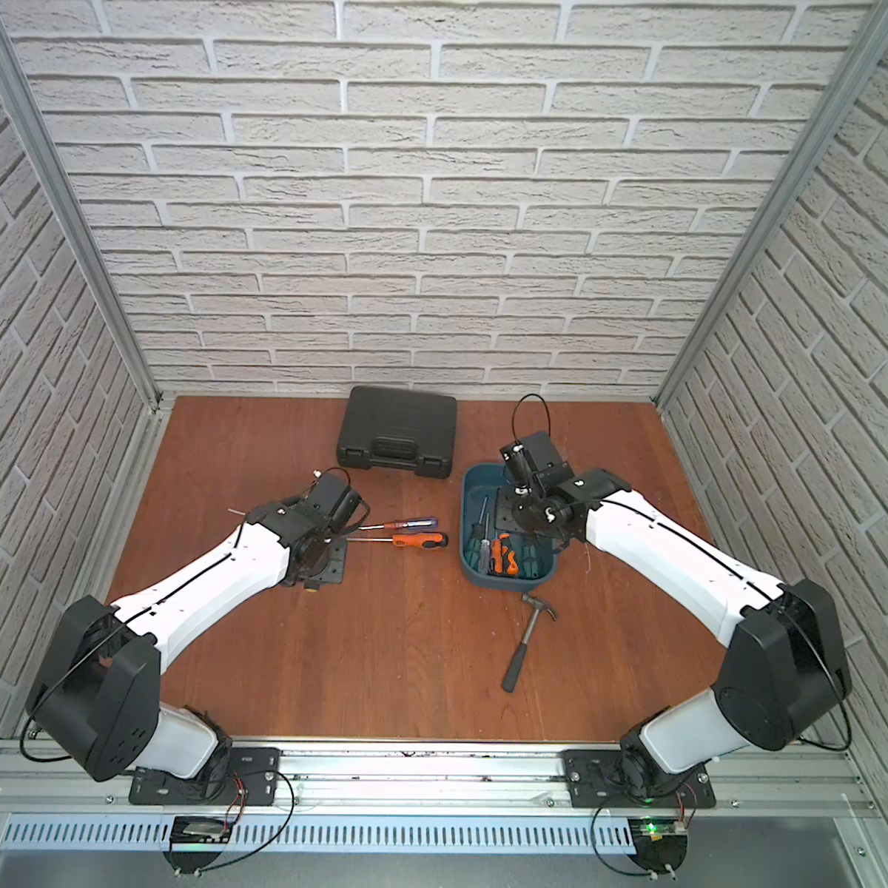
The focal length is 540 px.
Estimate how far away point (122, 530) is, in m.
1.035
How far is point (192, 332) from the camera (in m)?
1.135
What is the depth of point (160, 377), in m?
1.237
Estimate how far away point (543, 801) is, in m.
0.741
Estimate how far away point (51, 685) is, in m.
0.446
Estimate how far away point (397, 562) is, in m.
0.976
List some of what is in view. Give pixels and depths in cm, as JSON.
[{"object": "claw hammer black handle", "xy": [511, 678], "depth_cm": 84.4}, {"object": "black plastic tool case", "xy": [370, 414], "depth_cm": 116.4}]
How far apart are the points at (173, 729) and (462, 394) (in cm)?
91.7
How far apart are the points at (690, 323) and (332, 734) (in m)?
1.039
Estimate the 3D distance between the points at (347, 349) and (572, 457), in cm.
53.3
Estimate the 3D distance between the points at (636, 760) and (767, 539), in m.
0.507
